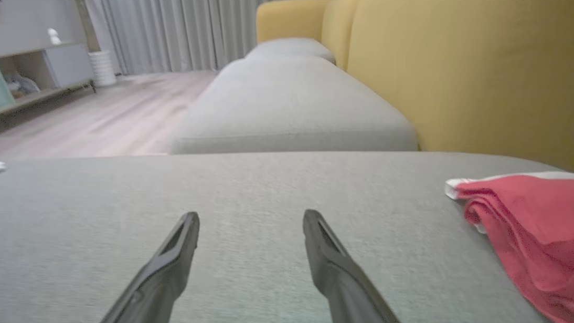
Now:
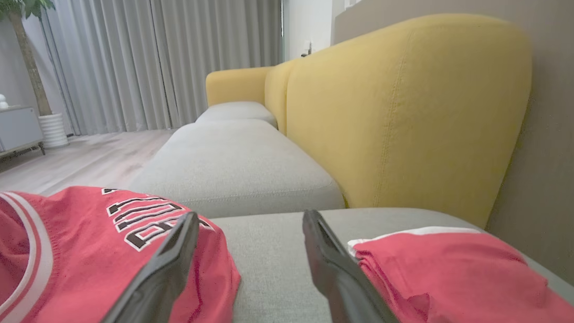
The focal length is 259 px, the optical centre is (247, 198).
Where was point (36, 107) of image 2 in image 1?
[86, 43]
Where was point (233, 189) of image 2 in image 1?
[292, 126]
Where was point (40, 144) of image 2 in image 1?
[91, 82]
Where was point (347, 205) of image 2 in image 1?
[419, 152]
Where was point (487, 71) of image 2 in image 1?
out of view
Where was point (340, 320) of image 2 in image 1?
on the gripper
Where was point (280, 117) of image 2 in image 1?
[341, 54]
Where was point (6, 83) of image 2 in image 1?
[57, 17]
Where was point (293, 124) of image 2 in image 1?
[356, 62]
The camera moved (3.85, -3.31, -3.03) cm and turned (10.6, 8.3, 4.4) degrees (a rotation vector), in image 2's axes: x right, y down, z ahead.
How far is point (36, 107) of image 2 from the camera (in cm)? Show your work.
Match in image 1: (86, 43)
Lens distortion: small
Without the rotation = (86, 43) rotated by (-10.6, -8.3, -4.4) degrees = (36, 104)
Shift in y = 104 - 107 = -3 px, too small to triangulate
Estimated depth ~ 286.3 cm
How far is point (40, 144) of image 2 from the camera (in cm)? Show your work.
Match in image 1: (91, 82)
Lens distortion: small
Without the rotation = (91, 82) rotated by (-10.6, -8.3, -4.4) degrees = (39, 141)
Shift in y = 141 - 144 = -3 px, too small to triangulate
Estimated depth ~ 261.8 cm
